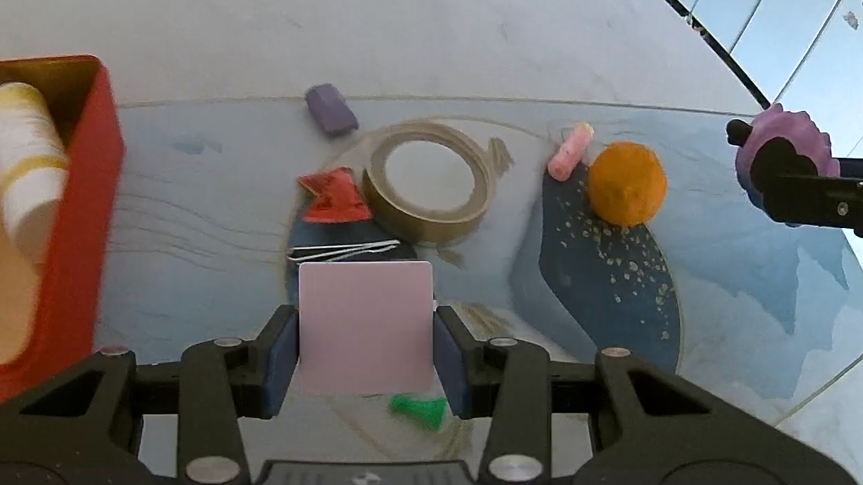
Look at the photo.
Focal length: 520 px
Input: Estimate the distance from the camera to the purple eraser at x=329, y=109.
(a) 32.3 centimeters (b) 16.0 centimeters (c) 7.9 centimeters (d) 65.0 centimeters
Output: a
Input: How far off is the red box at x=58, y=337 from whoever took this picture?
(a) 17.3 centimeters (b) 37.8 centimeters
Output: a
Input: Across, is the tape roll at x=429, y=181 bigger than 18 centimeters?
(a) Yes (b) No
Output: b
